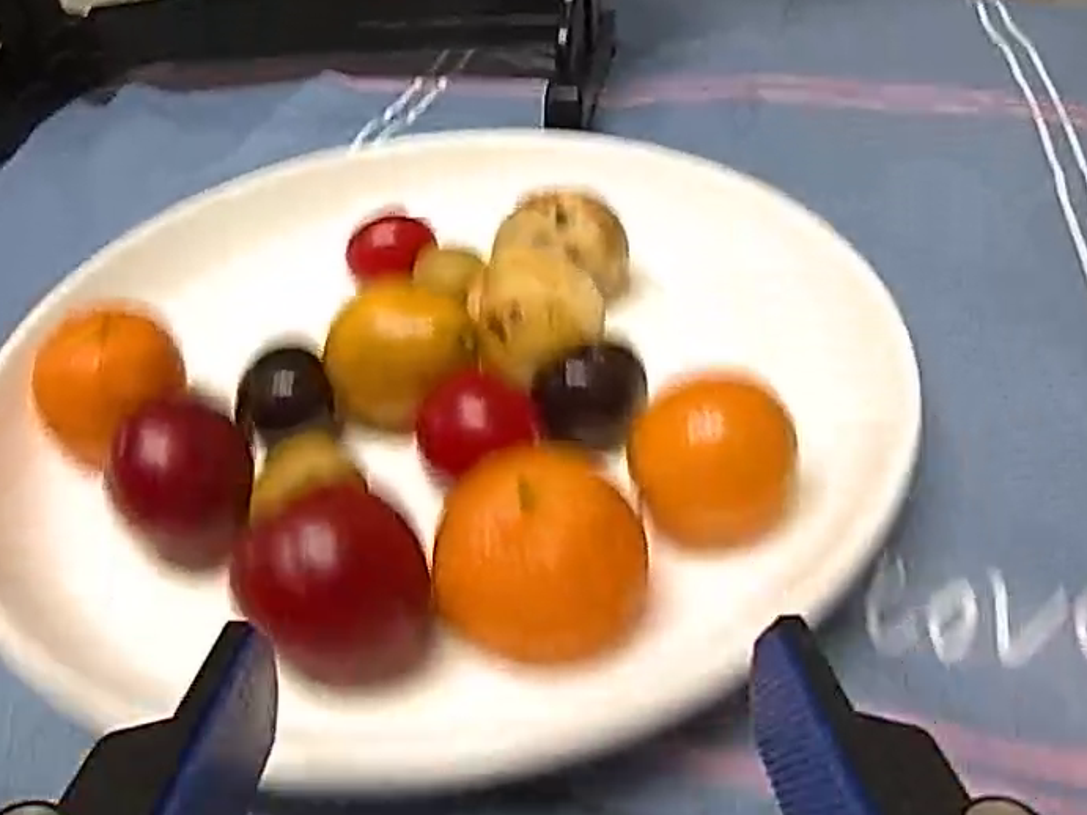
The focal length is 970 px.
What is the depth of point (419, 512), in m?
0.238
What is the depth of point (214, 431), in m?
0.216
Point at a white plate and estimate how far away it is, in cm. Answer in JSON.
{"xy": [746, 277], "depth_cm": 28.5}
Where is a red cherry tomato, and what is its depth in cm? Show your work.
Position in the image: (474, 411)
Opposite edges: (418, 445), (526, 393)
Apparent size = sqrt((526 - 418)**2 + (445 - 393)**2) = 120 px
True size ~ 2.8 cm
Depth = focal length * true size / apparent size = 970 * 2.8 / 120 = 22.6 cm
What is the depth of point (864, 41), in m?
0.462
